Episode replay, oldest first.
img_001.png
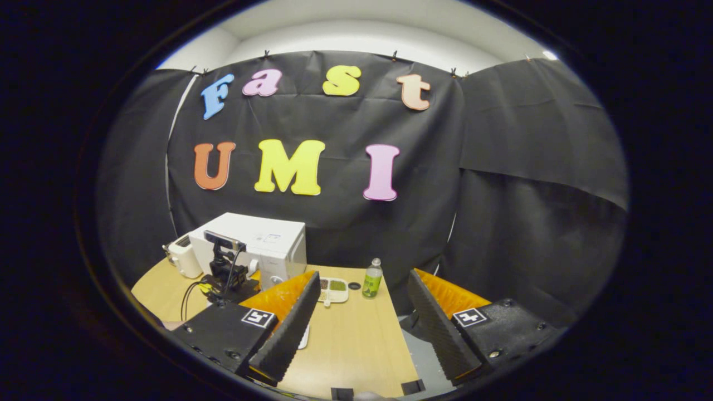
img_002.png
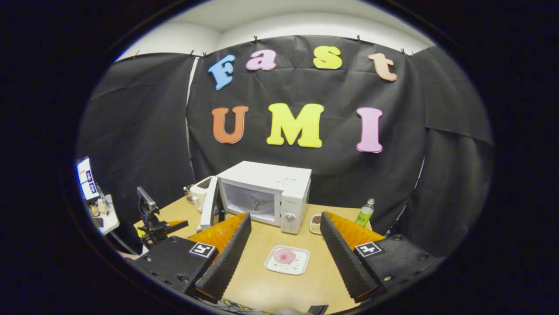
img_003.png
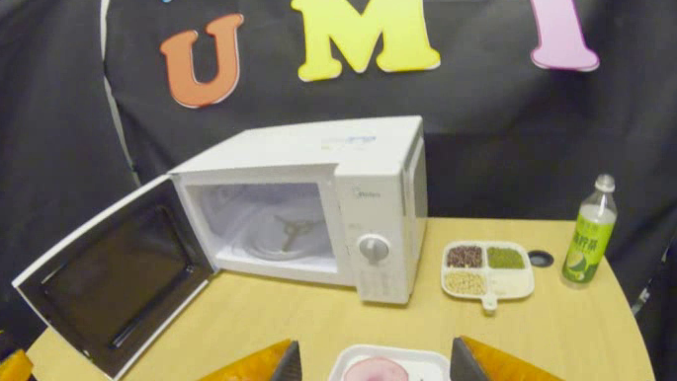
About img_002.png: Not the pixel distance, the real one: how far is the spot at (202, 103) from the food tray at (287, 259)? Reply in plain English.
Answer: The distance from the spot at (202, 103) to the food tray at (287, 259) is 132.4 cm.
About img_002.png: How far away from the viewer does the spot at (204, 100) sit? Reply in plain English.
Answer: From the lens, the spot at (204, 100) is about 94.9 cm away.
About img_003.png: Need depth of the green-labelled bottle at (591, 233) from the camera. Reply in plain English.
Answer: Along the camera's viewing axis, the green-labelled bottle at (591, 233) is 34.7 cm out.
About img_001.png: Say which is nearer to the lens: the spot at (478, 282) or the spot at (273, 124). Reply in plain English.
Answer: Between the spot at (478, 282) and the spot at (273, 124), the one that comes first in depth is the spot at (478, 282).
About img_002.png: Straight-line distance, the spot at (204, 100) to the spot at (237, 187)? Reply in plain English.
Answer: The distance separating the spot at (204, 100) and the spot at (237, 187) is roughly 88.2 cm.
